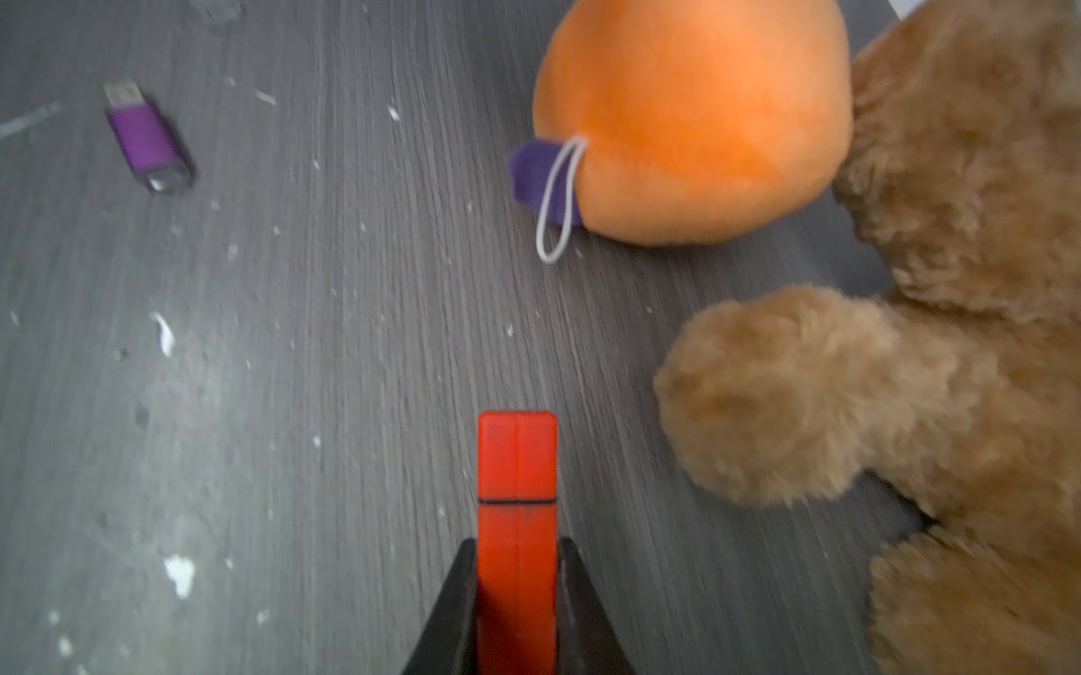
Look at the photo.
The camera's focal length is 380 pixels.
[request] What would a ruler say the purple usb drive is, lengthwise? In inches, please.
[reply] 2.1 inches
